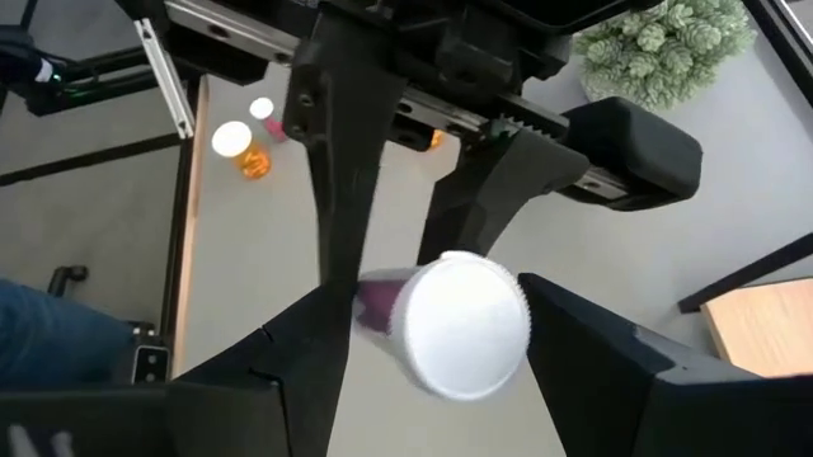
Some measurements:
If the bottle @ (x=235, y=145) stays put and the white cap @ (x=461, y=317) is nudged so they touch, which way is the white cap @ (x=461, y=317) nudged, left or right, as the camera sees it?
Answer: Left
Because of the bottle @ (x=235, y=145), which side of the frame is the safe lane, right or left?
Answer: Right
